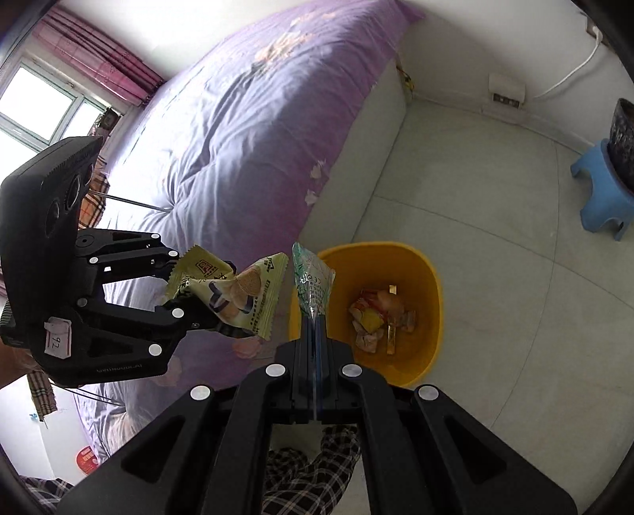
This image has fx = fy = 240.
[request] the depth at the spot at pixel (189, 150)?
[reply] Around 0.510 m.
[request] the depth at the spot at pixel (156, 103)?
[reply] Around 1.173 m.
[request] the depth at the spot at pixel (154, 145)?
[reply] Around 0.742 m.
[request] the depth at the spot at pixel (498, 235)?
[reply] Around 0.572 m.
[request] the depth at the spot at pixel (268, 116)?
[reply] Around 0.350 m.
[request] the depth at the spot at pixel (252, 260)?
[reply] Around 0.366 m.
